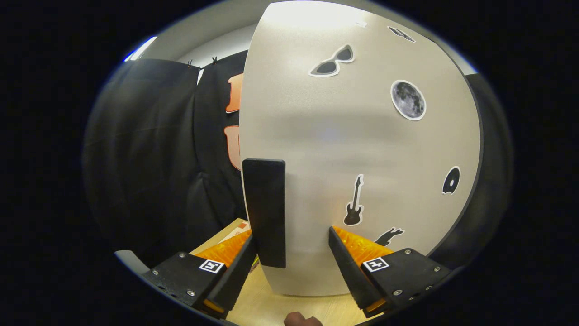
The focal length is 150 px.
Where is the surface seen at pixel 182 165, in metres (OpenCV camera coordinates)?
(-0.723, -0.030, 0.761)

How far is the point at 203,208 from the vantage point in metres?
0.863

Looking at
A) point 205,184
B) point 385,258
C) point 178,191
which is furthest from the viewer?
point 205,184

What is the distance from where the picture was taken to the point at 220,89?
78.0 cm

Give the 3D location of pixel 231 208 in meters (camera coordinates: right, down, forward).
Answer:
(-0.447, 0.328, 0.961)

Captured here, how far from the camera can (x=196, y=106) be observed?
0.794 m

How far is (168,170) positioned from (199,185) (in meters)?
0.262

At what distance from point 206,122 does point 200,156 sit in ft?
0.883

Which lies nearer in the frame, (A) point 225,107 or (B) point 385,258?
(B) point 385,258

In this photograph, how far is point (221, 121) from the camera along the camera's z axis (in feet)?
2.683

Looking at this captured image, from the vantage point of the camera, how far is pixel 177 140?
722mm

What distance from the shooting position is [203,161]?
0.866 meters

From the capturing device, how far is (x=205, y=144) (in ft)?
2.792

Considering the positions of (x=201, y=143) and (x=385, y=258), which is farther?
(x=201, y=143)

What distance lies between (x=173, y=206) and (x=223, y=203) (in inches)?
14.89

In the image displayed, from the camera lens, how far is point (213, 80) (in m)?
0.781

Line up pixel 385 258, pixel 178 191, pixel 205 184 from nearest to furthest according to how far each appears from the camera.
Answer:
pixel 385 258 < pixel 178 191 < pixel 205 184

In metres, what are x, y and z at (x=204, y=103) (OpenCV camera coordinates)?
(-0.624, -0.524, 0.798)

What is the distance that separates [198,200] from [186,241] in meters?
0.377

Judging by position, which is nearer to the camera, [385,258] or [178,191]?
[385,258]

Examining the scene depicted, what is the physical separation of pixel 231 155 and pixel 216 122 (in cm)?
29.2

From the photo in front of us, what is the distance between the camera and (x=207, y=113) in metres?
0.813

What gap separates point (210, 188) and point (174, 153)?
14.80 inches
